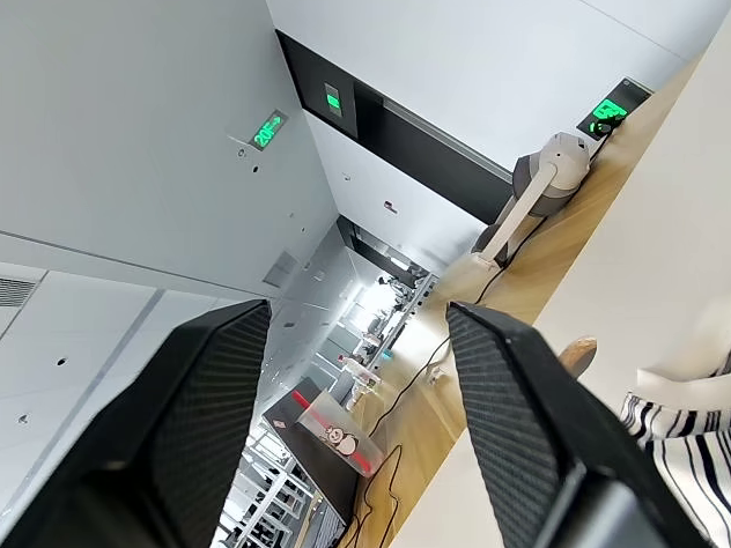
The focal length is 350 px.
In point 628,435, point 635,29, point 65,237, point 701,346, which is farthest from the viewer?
point 65,237

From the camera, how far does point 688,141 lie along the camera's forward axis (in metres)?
0.347

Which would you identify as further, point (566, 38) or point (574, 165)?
point (566, 38)

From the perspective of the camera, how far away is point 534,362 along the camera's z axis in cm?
6.5

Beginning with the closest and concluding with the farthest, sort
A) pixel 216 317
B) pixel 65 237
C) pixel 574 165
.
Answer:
1. pixel 216 317
2. pixel 574 165
3. pixel 65 237

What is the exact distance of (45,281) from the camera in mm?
1927

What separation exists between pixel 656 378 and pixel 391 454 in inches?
20.29

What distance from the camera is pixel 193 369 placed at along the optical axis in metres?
0.064

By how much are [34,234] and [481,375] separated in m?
2.295

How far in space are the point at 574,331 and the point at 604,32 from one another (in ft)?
3.993

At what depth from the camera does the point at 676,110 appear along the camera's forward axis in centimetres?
42.3

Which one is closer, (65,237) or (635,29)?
(635,29)

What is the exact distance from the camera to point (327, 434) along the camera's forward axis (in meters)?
0.639

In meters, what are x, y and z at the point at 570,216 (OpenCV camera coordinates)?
(0.315, -0.087, 0.543)

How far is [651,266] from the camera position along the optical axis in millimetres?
274

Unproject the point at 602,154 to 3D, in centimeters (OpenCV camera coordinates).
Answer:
(40.0, -20.1, 60.3)

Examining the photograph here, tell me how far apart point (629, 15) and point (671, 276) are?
1.172 m

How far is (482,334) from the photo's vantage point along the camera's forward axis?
0.076 meters

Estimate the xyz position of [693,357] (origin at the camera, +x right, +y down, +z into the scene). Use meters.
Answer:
(0.175, 0.045, 0.184)

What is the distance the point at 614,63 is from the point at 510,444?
58.63 inches

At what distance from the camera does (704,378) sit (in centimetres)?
17.0

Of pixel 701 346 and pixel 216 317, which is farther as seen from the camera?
pixel 701 346

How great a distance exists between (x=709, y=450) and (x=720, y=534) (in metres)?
0.033
